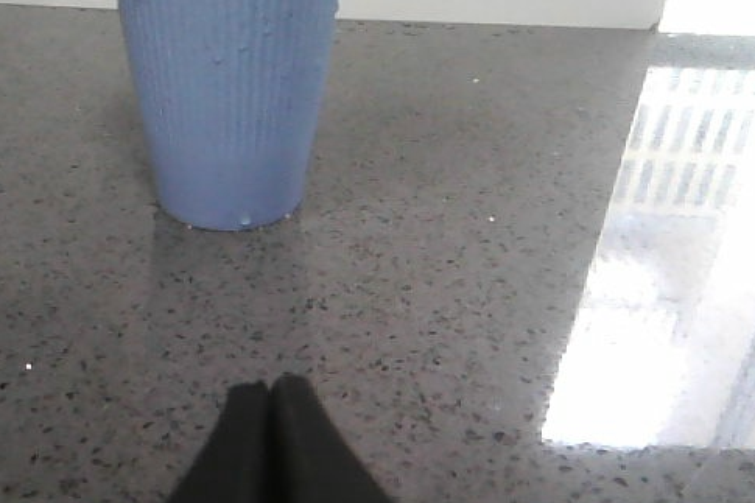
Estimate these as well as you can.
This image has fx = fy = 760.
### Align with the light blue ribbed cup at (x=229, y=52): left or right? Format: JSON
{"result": "left"}

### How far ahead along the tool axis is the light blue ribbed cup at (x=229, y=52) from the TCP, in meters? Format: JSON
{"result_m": 0.141}

